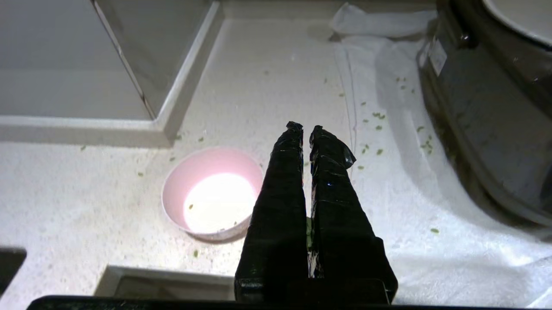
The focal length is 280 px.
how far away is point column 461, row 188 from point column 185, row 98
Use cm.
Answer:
42
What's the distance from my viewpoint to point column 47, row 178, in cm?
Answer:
39
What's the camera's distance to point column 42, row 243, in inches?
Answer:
13
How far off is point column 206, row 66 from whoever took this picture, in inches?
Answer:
22
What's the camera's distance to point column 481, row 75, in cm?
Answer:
30
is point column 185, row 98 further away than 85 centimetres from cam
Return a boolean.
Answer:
False
